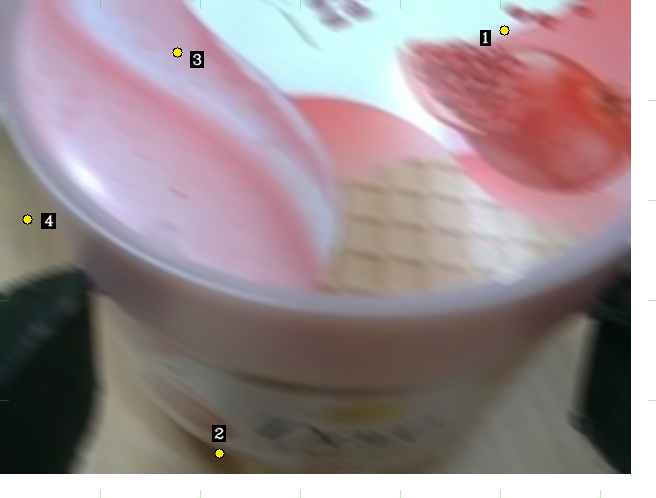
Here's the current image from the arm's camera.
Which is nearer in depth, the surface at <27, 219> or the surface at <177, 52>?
The surface at <177, 52>

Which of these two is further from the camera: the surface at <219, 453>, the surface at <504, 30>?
The surface at <219, 453>

